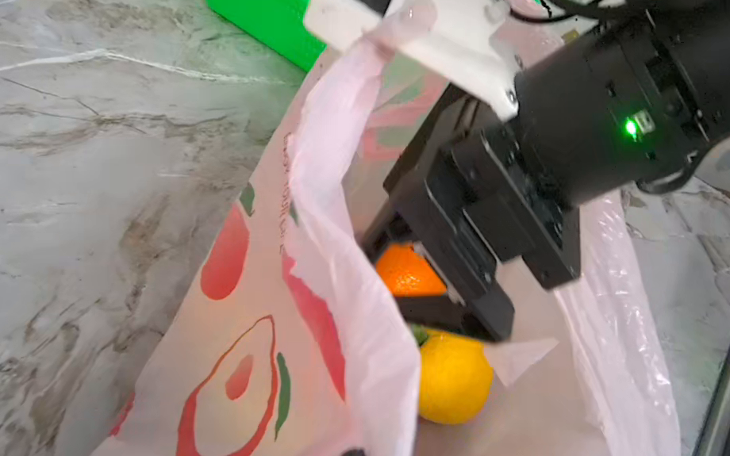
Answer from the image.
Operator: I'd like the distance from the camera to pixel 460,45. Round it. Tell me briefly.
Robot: The distance from the camera to pixel 460,45 is 0.19 m.
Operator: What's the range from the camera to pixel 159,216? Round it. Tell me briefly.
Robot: Pixel 159,216 lies at roughly 0.41 m from the camera.
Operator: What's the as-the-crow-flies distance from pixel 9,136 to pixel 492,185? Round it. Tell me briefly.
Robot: In the real scene, pixel 9,136 and pixel 492,185 are separated by 0.42 m, point to point.
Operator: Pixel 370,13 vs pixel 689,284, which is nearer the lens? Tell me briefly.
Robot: Checking pixel 370,13 against pixel 689,284, the one with less depth is pixel 370,13.
